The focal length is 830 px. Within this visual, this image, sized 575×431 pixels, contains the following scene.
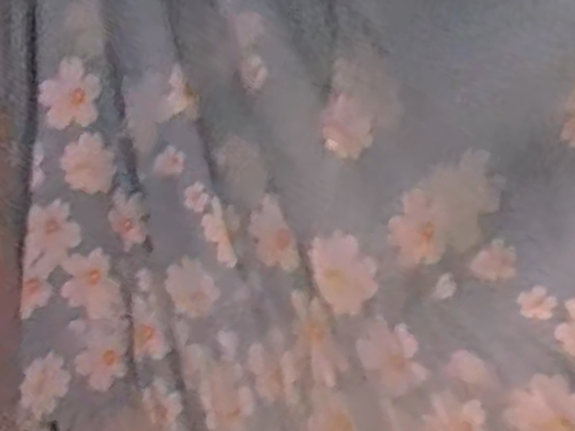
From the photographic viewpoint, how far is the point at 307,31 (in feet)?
1.76

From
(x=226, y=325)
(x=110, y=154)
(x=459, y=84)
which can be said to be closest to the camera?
(x=459, y=84)

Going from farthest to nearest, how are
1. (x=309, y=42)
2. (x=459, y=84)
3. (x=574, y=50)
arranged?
(x=309, y=42) > (x=459, y=84) > (x=574, y=50)

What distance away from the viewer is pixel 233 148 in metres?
0.60

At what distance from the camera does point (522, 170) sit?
17.95 inches

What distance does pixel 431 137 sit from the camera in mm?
500

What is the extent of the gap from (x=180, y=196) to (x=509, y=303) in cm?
28.4

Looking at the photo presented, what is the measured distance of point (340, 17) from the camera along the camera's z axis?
20.60 inches

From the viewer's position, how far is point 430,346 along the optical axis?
19.72 inches

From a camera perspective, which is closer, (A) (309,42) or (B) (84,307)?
(A) (309,42)

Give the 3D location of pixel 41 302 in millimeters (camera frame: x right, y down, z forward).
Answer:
(-211, 75, 699)

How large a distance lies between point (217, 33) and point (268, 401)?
0.27m

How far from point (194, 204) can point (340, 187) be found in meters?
0.14

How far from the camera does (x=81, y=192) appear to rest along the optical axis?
2.307 feet

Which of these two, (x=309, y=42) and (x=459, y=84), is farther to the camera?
(x=309, y=42)

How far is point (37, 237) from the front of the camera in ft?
2.29

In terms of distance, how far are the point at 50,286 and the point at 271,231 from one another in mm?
236

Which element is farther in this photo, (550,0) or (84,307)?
(84,307)

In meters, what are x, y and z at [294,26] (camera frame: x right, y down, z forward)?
(0.005, -0.123, 0.540)

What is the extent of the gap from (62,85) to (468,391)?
40.2 centimetres

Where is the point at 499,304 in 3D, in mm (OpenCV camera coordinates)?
(117, 49, 467)

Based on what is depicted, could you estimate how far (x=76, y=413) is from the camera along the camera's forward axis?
0.75 m

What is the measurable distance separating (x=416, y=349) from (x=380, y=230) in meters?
0.07
